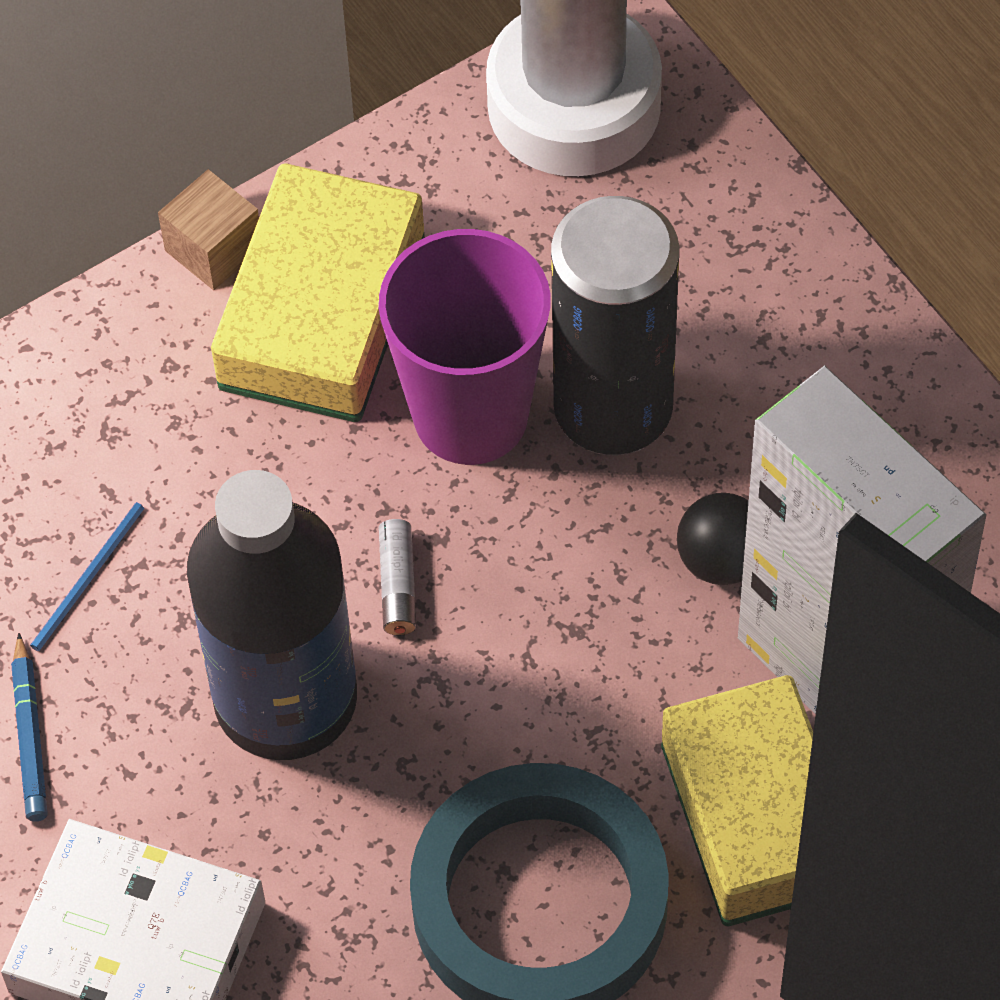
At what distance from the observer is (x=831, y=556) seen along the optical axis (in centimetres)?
142.2

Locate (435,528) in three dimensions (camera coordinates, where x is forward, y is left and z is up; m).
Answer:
(1.591, 0.028, -0.012)

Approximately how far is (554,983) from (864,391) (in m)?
0.322

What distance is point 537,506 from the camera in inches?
62.82

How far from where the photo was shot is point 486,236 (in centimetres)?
155.1

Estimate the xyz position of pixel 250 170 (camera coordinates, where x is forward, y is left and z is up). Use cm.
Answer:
(229.4, 15.7, 20.8)

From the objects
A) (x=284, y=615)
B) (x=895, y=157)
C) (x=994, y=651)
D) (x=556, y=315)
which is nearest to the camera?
(x=994, y=651)

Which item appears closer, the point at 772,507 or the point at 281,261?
the point at 772,507

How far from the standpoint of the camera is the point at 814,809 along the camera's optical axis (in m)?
1.193

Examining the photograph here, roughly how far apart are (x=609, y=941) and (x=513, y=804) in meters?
0.074

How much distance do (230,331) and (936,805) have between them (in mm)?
567

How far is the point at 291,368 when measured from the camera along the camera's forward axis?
1.592 m

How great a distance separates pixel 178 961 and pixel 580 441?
0.982ft

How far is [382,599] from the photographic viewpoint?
1564mm

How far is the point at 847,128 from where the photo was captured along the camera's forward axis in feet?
8.821

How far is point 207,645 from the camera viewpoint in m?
1.472

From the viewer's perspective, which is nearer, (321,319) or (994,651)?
(994,651)
